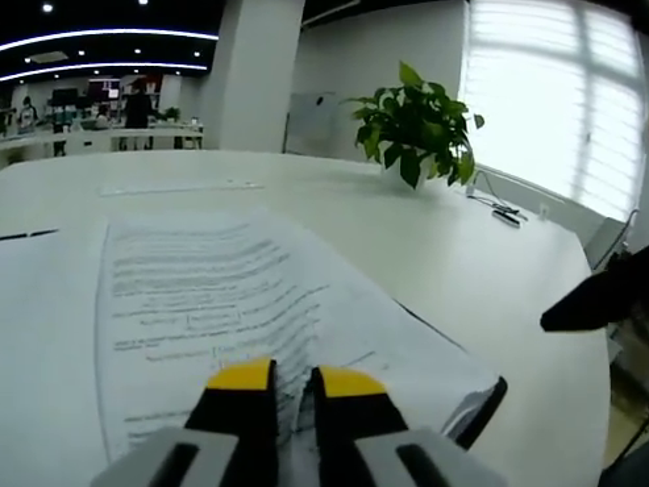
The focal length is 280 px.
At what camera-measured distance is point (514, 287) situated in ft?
0.909

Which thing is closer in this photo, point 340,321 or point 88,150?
point 340,321

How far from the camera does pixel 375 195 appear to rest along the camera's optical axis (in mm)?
612

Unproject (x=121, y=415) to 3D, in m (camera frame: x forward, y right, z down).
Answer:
(0.069, -0.076, 0.068)

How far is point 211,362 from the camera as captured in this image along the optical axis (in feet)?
0.363

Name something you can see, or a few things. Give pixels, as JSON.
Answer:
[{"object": "potted plant", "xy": [417, 125]}]

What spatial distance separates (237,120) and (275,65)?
0.746 m

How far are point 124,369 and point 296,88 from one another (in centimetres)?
430.7

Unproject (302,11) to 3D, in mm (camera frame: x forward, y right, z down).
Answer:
(2287, -167, -2599)

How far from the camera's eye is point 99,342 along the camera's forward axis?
9.6cm

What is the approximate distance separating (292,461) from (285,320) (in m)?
0.083

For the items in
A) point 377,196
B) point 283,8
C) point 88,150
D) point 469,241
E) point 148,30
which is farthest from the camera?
point 148,30

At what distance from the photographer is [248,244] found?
0.232 metres

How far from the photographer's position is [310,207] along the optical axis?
1.360ft

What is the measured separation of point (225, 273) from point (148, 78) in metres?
7.556

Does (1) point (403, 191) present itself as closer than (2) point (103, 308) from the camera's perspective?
No

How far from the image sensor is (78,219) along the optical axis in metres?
0.226

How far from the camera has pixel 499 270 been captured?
32.0 cm
